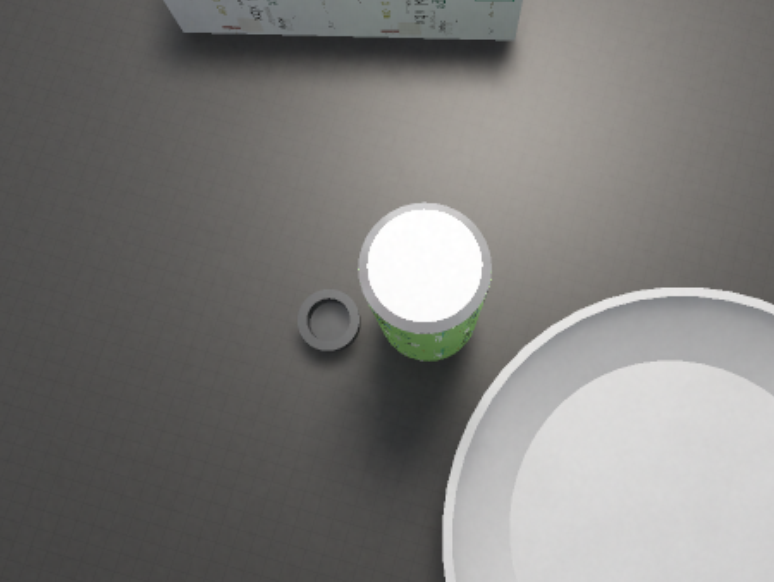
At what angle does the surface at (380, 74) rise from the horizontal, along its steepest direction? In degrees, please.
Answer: 0°.
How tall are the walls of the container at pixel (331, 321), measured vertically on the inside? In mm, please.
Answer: 11 millimeters.
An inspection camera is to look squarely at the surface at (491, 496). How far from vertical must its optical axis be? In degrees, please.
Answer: 41°.
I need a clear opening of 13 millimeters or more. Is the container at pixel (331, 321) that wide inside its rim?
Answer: Yes.
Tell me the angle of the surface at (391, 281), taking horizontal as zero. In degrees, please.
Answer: 0°.
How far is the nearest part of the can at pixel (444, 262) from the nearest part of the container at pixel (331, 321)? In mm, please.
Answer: 10 millimeters.
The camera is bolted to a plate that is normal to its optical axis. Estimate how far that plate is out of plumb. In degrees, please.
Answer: 80°.
